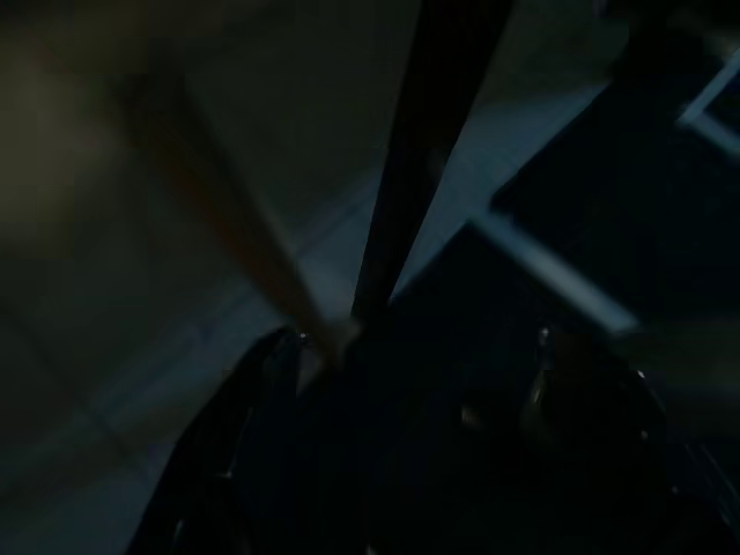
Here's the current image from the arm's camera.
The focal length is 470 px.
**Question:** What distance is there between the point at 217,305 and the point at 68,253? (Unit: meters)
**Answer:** Approx. 0.319 m.

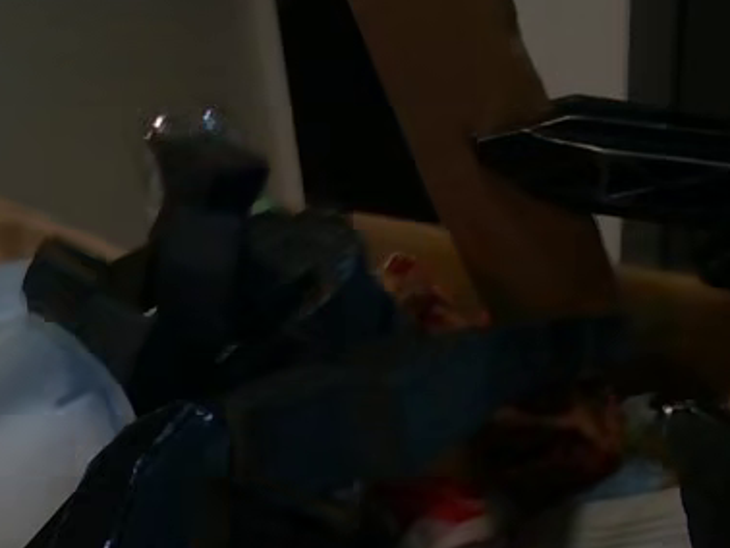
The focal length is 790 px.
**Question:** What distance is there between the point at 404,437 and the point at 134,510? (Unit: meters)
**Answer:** Approx. 0.083 m.

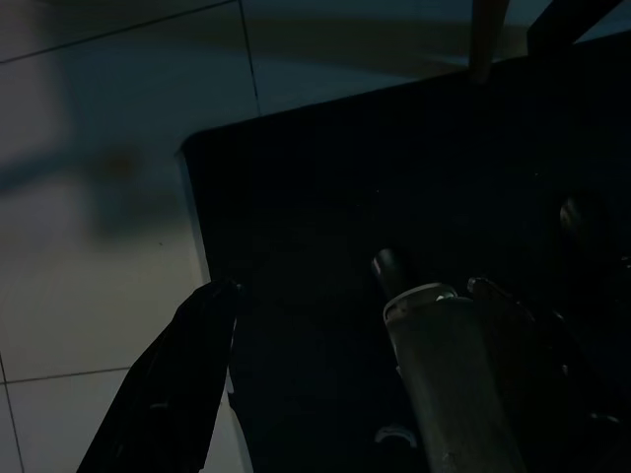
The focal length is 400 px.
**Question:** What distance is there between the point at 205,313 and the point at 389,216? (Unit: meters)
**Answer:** Approx. 0.557 m.

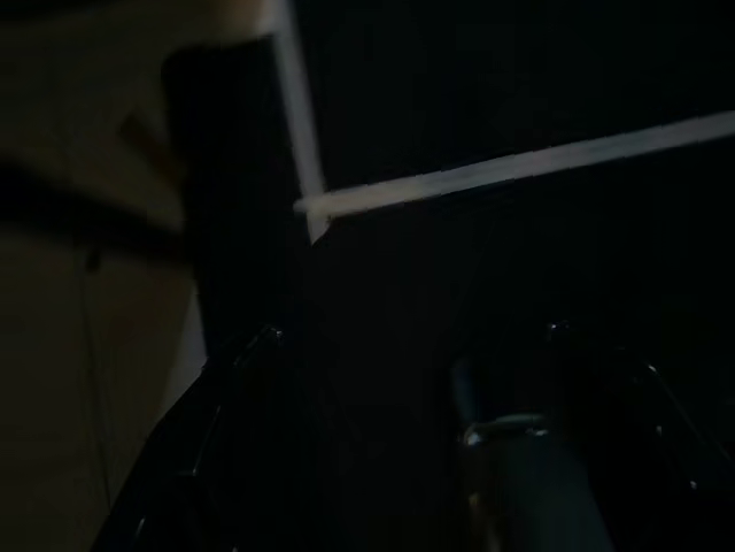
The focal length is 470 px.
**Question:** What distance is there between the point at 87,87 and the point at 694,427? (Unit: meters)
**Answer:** Approx. 0.944 m.

